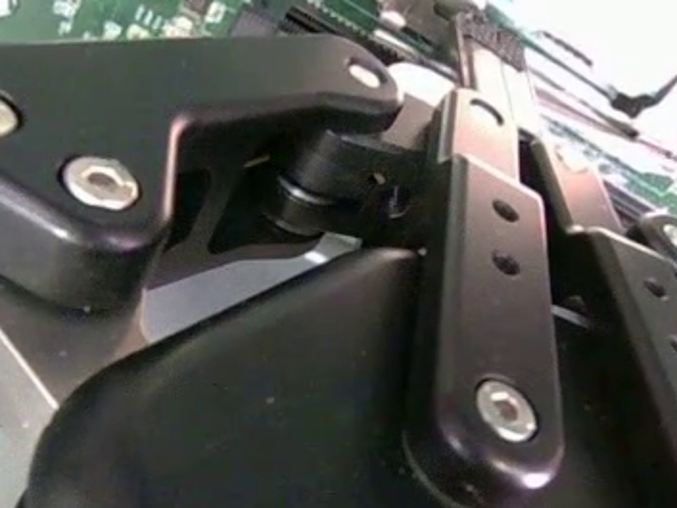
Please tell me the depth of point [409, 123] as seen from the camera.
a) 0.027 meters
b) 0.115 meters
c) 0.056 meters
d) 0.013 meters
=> b) 0.115 meters
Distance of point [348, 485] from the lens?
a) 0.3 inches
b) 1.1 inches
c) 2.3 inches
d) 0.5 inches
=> c) 2.3 inches
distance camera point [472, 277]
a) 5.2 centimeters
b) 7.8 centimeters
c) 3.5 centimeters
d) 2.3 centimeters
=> b) 7.8 centimeters
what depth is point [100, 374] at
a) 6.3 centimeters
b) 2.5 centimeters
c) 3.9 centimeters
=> a) 6.3 centimeters
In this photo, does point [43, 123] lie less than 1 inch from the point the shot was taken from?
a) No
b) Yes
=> a) No
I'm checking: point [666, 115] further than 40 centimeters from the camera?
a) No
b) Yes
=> a) No
